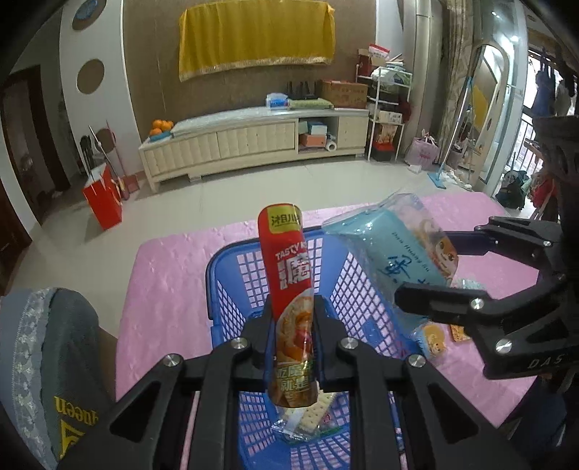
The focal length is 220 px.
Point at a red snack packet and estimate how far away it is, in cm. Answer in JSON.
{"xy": [284, 247], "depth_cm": 10.0}
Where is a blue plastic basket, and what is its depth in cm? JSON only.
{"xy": [238, 289], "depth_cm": 28.3}
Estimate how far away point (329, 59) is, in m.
1.285
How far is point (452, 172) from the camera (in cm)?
158.8
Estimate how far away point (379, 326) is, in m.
0.217
